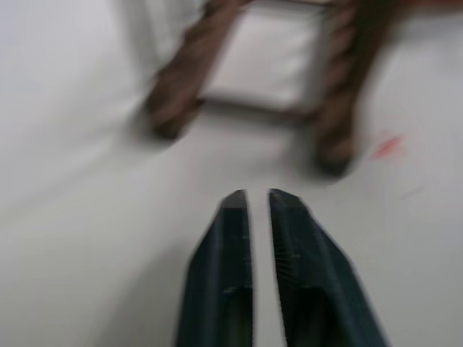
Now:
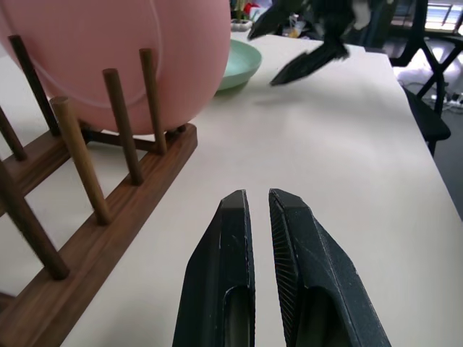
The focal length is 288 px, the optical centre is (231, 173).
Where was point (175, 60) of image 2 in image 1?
out of view
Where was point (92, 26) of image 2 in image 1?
out of view
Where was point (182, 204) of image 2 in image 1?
[286, 26]
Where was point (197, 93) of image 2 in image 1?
out of view
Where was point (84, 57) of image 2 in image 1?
out of view
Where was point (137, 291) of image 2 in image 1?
[259, 77]
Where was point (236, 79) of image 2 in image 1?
out of view
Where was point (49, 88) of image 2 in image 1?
out of view
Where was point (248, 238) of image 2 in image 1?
on the gripper
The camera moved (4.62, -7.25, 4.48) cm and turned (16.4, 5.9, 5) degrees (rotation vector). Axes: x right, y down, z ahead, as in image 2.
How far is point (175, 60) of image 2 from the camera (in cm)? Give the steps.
In image 1: out of view, so can't triangulate
Depth ≈ 18.3 cm
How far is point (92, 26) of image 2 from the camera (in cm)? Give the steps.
In image 1: out of view, so can't triangulate
Depth ≈ 18.5 cm
